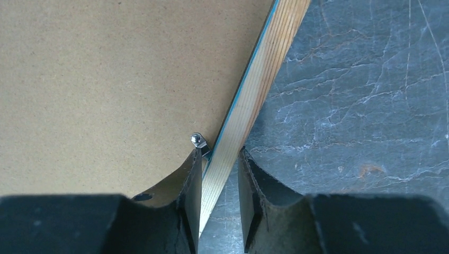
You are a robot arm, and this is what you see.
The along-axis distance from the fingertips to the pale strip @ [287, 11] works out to 4.5 cm.
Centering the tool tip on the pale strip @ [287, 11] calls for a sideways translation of 3.6 cm right.
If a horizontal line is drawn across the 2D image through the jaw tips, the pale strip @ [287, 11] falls above it.
